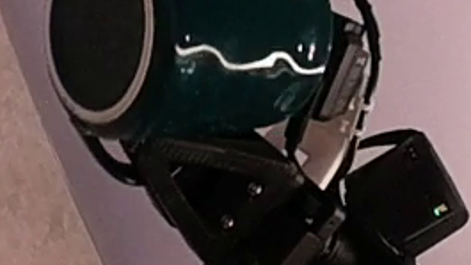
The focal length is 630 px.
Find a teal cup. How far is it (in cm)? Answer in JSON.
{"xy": [192, 24], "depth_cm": 19.9}
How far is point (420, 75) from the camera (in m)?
0.811
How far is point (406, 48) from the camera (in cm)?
81.3
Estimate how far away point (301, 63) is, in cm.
23.9
